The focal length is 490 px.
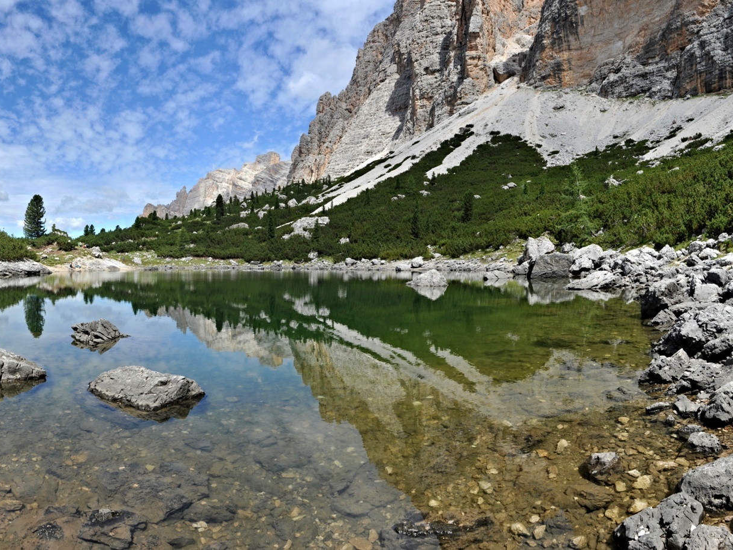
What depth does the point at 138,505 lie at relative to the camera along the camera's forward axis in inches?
240

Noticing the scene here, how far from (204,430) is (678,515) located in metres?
6.96

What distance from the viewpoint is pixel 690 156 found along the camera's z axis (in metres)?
76.7

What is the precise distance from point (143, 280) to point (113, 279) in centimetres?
511

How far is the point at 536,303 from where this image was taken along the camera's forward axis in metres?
28.3

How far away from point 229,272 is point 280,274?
12216mm

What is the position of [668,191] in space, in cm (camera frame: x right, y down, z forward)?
(2872, -823, 5596)

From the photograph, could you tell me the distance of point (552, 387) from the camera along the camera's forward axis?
12377mm

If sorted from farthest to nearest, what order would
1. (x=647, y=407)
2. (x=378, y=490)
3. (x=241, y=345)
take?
(x=241, y=345) > (x=647, y=407) > (x=378, y=490)

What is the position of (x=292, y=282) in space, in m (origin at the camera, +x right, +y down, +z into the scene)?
(-7.84, 0.81, 49.19)

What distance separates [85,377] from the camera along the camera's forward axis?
11.9 metres

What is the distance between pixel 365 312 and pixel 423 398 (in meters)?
14.8

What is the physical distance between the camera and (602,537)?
20.8 feet

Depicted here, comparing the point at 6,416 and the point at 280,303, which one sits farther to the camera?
the point at 280,303

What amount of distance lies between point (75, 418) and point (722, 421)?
37.5 ft

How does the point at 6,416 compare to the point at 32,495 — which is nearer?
the point at 32,495

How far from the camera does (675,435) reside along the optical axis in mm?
9152

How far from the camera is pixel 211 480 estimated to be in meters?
7.02

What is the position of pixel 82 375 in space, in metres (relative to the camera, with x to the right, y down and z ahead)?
(-7.82, 2.78, 12.14)

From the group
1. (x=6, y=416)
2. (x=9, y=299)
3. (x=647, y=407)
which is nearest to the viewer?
(x=6, y=416)

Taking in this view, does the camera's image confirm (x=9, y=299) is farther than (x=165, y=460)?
Yes

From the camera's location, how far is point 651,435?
927 centimetres

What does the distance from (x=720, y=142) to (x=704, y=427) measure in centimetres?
8546
